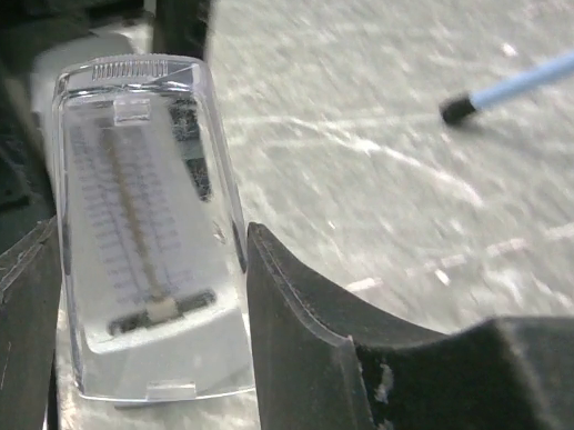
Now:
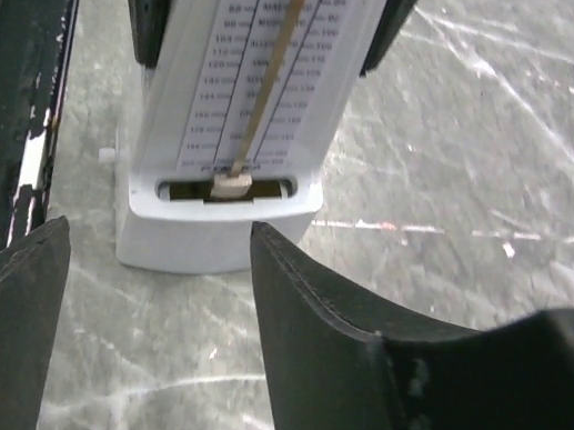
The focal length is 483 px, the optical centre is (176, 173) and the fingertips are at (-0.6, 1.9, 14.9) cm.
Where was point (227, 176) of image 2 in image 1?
[155, 302]
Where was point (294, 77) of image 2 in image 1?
[155, 217]
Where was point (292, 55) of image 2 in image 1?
[142, 203]
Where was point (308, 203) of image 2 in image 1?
[230, 304]
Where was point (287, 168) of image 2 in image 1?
[199, 282]
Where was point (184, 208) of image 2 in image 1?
[134, 336]
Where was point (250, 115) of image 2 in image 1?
[139, 253]
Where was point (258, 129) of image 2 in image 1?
[153, 262]
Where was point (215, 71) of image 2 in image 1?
[100, 228]
